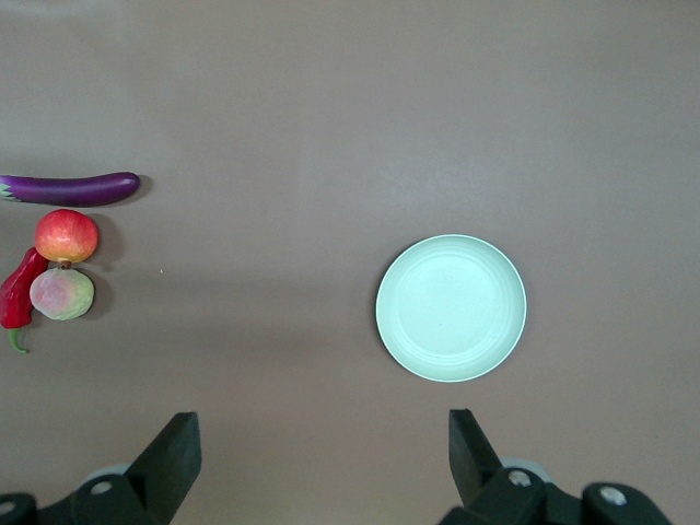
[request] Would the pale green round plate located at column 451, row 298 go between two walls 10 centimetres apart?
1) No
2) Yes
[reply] 1) No
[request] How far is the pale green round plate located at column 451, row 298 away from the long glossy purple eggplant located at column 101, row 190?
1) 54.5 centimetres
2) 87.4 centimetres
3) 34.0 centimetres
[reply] 1) 54.5 centimetres
